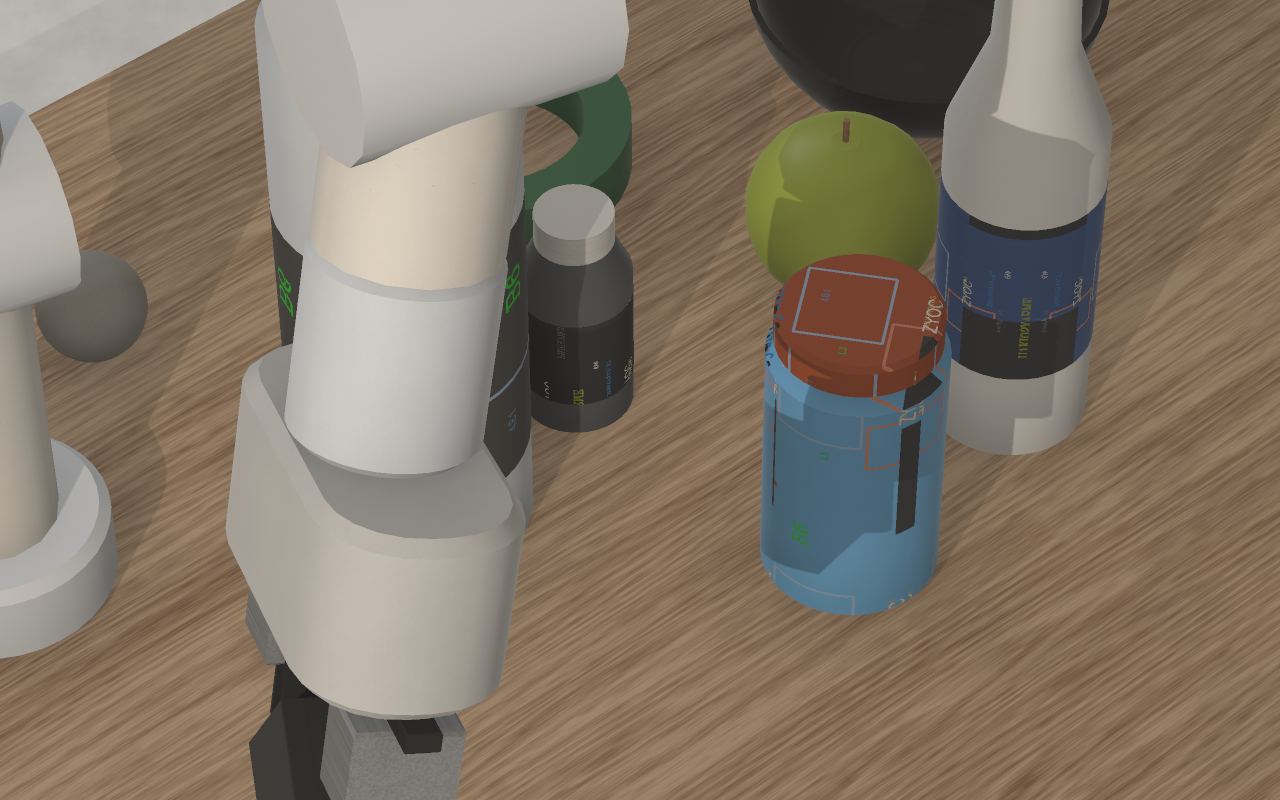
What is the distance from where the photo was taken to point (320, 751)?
118.0cm

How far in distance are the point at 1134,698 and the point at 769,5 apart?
36.6 cm

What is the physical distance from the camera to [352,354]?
1111mm

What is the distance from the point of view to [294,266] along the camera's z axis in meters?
1.477

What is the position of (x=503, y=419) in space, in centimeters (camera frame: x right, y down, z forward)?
(-4.8, 0.7, 153.2)

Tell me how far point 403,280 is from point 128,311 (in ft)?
1.790

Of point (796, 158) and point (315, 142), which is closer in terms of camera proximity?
point (315, 142)

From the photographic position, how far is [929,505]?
153.2 centimetres

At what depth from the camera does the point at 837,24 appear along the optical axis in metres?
1.780

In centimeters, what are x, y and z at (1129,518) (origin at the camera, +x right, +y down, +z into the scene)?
(18.1, 4.4, 159.4)

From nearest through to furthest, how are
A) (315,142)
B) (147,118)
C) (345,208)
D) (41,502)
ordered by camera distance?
(345,208)
(315,142)
(41,502)
(147,118)

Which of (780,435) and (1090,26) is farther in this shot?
(1090,26)

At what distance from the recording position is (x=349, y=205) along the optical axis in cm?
109.7

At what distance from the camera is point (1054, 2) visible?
58.30 inches

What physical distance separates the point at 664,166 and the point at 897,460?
26.9cm

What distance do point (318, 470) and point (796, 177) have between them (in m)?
0.534

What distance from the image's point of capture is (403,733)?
44.22 inches
